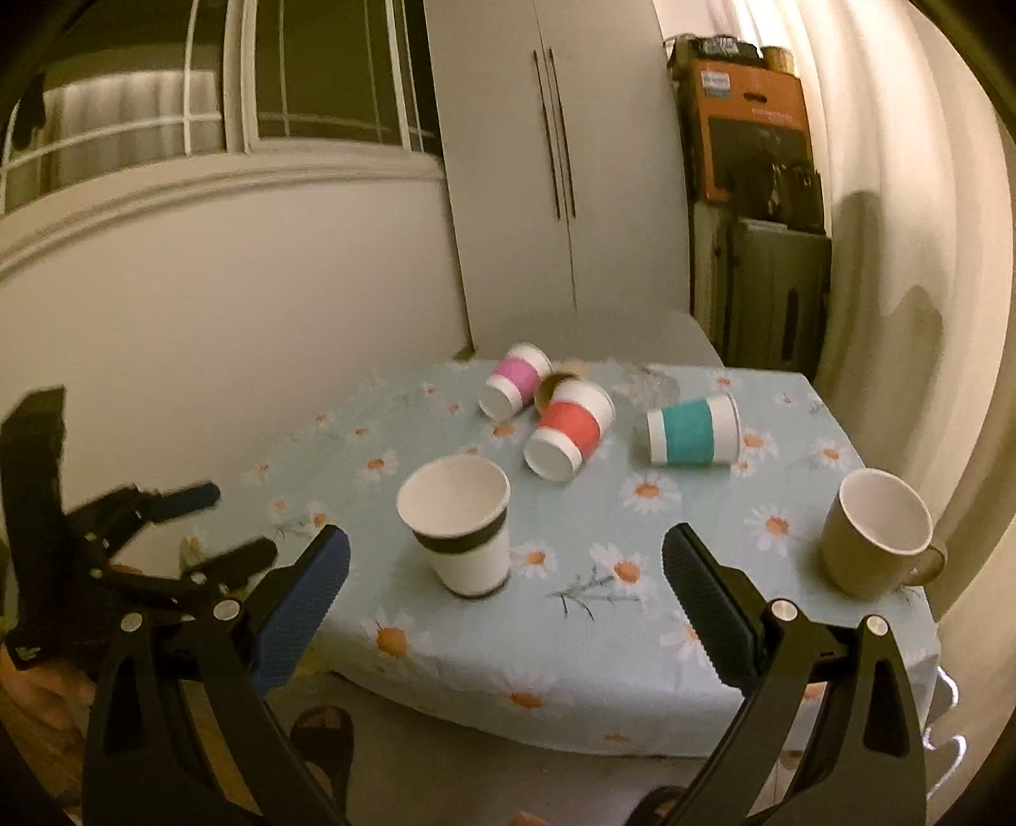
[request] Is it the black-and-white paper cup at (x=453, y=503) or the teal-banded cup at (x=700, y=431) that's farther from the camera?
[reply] the teal-banded cup
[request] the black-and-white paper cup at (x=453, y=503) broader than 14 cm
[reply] nope
